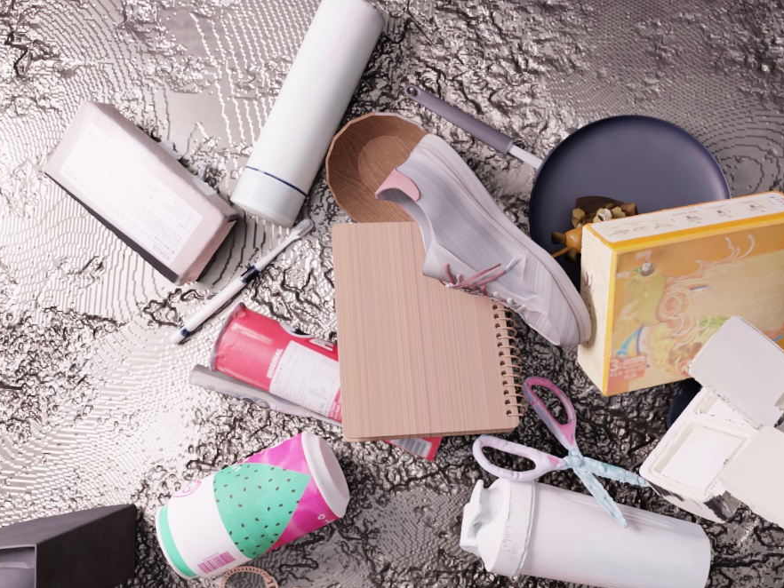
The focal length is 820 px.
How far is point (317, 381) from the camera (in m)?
0.747
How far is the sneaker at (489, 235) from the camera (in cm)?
72.9
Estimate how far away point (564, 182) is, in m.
0.800
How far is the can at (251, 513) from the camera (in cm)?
77.1
